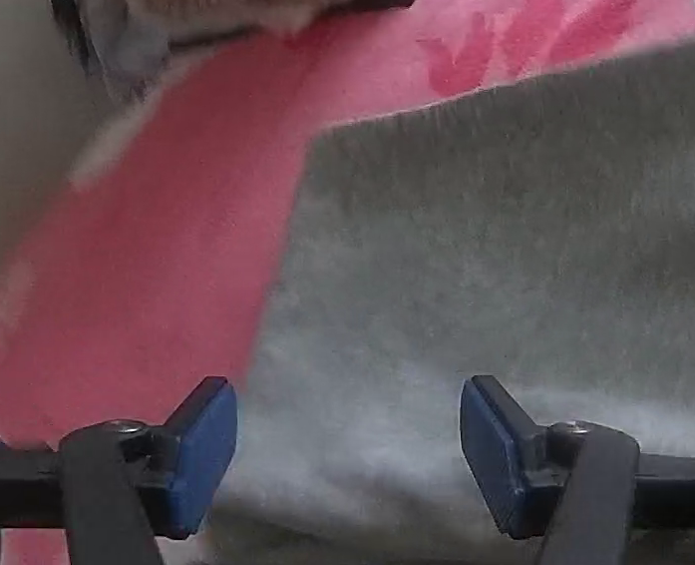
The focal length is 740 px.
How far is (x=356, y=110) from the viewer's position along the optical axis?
0.435 meters

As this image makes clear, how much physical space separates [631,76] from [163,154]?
0.344m

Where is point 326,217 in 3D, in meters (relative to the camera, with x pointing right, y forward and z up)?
(-0.010, 0.338, 0.030)

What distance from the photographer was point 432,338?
29.0 cm

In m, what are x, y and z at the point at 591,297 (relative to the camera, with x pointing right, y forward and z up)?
(0.091, 0.267, -0.007)

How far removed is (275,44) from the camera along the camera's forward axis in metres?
0.536

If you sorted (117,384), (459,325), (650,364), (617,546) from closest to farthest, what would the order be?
(617,546) < (650,364) < (459,325) < (117,384)

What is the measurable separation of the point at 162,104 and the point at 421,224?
13.00 inches

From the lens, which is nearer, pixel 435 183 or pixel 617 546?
pixel 617 546

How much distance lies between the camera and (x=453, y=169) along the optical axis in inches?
12.33

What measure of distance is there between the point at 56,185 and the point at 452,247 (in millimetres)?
1054

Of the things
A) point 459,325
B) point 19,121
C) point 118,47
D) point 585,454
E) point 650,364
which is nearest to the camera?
point 585,454

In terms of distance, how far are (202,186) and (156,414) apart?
0.538 feet

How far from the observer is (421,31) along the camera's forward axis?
18.01 inches

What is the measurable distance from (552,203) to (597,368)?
0.073m

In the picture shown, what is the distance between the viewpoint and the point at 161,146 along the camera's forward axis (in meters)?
0.523

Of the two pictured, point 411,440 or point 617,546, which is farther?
point 411,440

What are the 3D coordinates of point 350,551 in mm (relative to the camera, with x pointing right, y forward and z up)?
(1, 251, -95)

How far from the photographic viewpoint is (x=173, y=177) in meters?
0.489

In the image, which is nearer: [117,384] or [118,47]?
[117,384]

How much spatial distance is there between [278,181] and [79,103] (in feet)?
3.007

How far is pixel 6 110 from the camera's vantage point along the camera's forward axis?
3.613 feet

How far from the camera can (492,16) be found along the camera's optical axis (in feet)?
1.424
